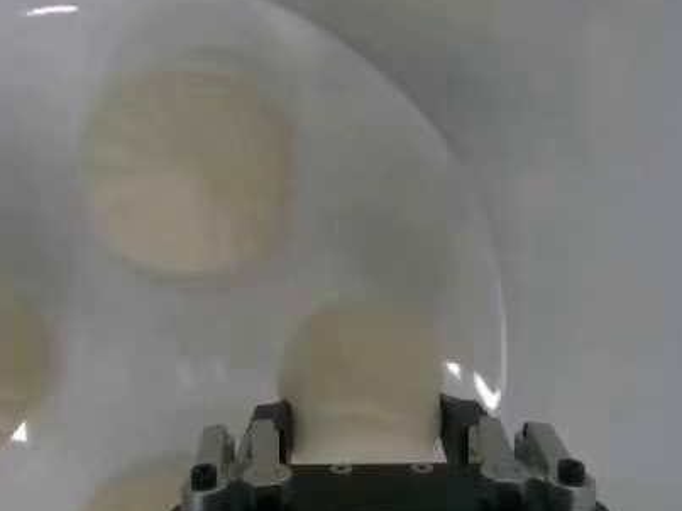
1. From this vantage point, how far off is pixel (263, 53), in centimetres? Return JSON.
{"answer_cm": 22.8}
2. Say the depth of pixel (601, 403). Answer in centimetres. Return JSON.
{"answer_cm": 31.9}
3. Estimate how far from the lens pixel (608, 178) is. Answer in centimetres. Return JSON.
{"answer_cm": 31.3}
4. From where this photo was taken, how far away is pixel (596, 412), in centimetres? Return JSON.
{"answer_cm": 31.8}
5. how far is pixel (608, 178) from pixel (533, 171) in real life
Answer in centimetres. Return JSON.
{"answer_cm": 5.0}
